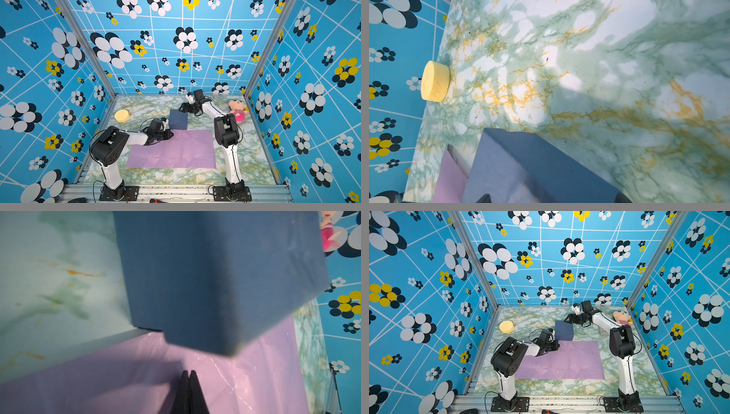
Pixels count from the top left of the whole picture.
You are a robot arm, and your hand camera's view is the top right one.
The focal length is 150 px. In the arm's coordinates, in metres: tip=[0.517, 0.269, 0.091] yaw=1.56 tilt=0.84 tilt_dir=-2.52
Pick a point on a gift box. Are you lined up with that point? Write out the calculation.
Gift box: pixel (535, 183)
Spot straight below the gripper: (551, 201)
Error right in the image ≈ -0.013 m
Error up in the image ≈ 0.009 m
Image right, in the arm's axes = (cos(yaw), sin(yaw)) = (cos(1.56), sin(1.56)) = (0.011, 1.000)
Image up, in the arm's axes = (-sin(yaw), cos(yaw)) = (-1.000, 0.011)
Move = error right × image right + error up × image up = -0.013 × (0.011, 1.000) + 0.009 × (-1.000, 0.011) = (-0.009, -0.013) m
Target = tip + move = (0.517, 0.269) + (-0.009, -0.013) = (0.508, 0.256) m
Distance to move = √((-0.009)² + (-0.013)²) = 0.016 m
Lined up (within 0.02 m)? 0.016 < 0.02, so yes
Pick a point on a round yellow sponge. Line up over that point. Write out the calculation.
Round yellow sponge: pixel (435, 81)
Spot straight below the gripper: (551, 201)
Error right in the image ≈ -0.378 m
Error up in the image ≈ 0.185 m
Image right, in the arm's axes = (cos(yaw), sin(yaw)) = (cos(1.56), sin(1.56)) = (0.011, 1.000)
Image up, in the arm's axes = (-sin(yaw), cos(yaw)) = (-1.000, 0.011)
Move = error right × image right + error up × image up = -0.378 × (0.011, 1.000) + 0.185 × (-1.000, 0.011) = (-0.189, -0.376) m
Target = tip + move = (0.517, 0.269) + (-0.189, -0.376) = (0.328, -0.107) m
Distance to move = √((-0.189)² + (-0.376)²) = 0.421 m
Lined up before moving (within 0.02 m)? 0.421 ≥ 0.02, so no
